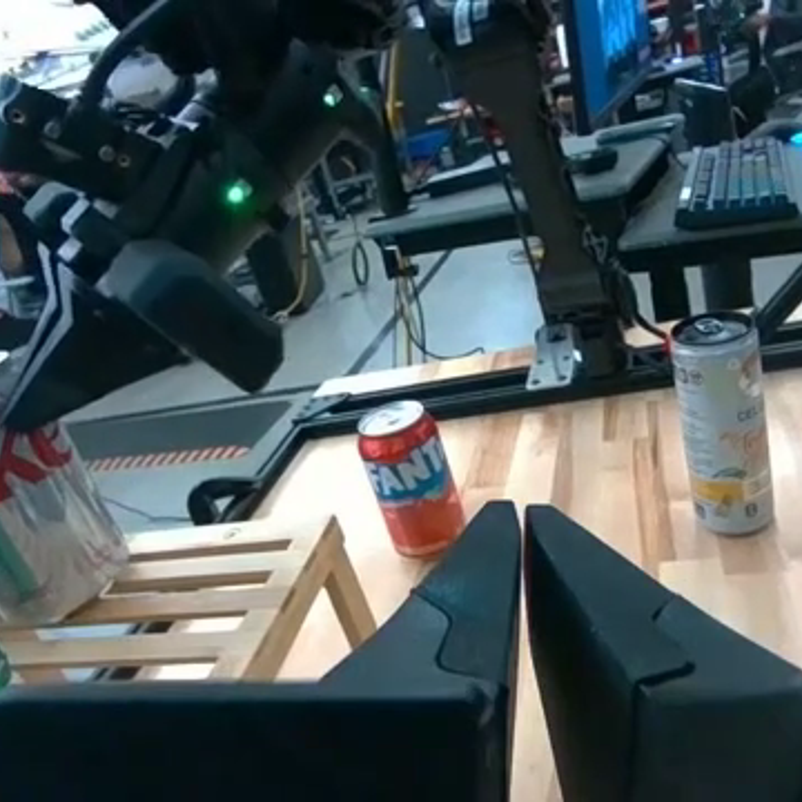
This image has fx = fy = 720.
Query: The silver can at x=711, y=337 width? Reply in plain English.
Result: I'd say 2.1 inches.
Query: Can you tell me which is farther away, the red can at x=399, y=444 or the silver can at x=711, y=337? Reply in plain English.
Result: The red can, I'd say.
Query: how long is the thing, the silver can at x=711, y=337
Reply in plain English.
Result: Roughly 6.2 inches.
